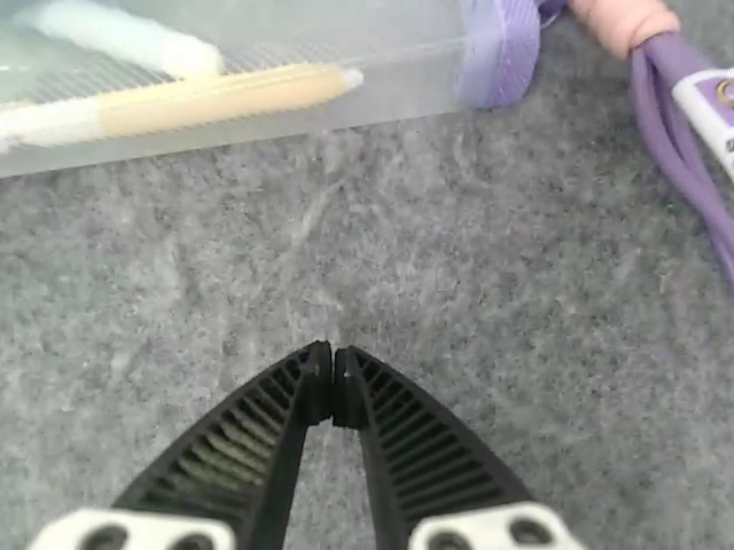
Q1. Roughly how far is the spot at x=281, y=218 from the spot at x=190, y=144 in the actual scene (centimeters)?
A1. around 3 cm

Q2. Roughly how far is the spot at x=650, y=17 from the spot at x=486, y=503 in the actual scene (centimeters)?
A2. around 12 cm

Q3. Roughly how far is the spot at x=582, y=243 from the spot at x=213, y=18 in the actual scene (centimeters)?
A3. around 12 cm

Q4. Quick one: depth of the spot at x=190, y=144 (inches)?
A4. around 6 in

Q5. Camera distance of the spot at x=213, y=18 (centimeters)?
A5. around 14 cm

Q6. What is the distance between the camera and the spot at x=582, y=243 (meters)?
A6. around 0.14 m

